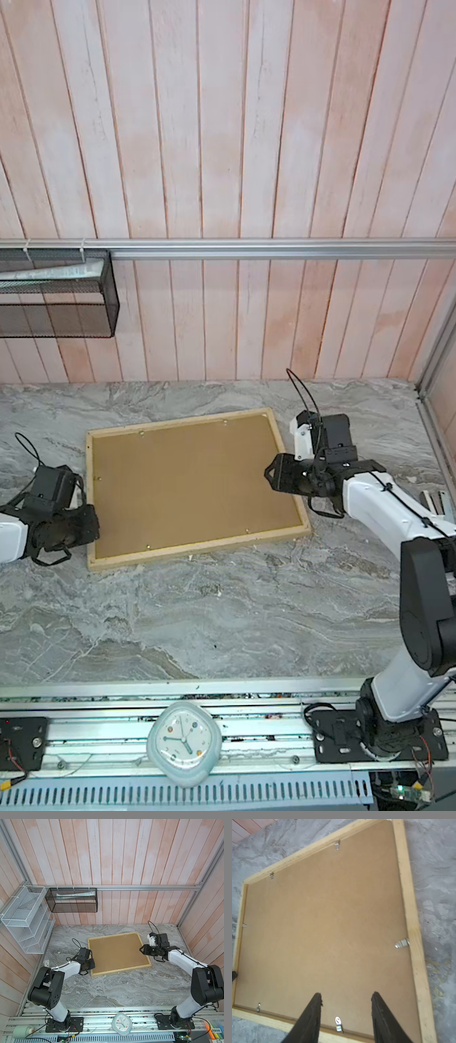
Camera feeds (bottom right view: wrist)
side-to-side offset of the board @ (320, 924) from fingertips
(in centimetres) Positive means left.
+4.5
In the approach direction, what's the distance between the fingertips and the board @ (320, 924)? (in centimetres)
15.4
